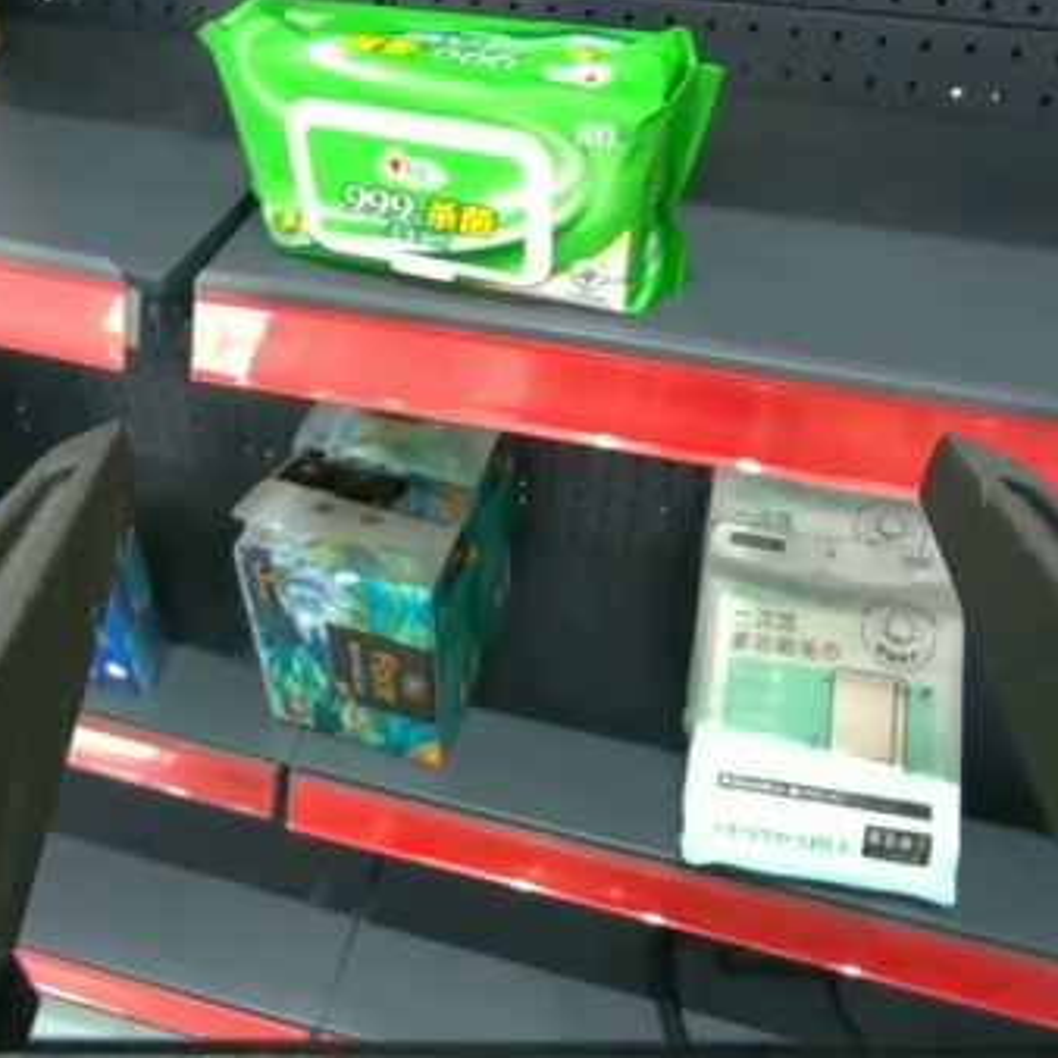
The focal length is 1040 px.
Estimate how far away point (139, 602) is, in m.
0.72
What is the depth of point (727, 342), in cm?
41.5
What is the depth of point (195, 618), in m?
0.78
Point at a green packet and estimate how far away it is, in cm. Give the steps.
Location: (471, 145)
Endpoints: (242, 133), (688, 174)
Apparent size = sqrt((688 - 242)^2 + (174 - 133)^2) = 448 px
True size: about 18.2 cm
Depth = focal length * true size / apparent size = 1040 * 18.2 / 448 = 42.2 cm
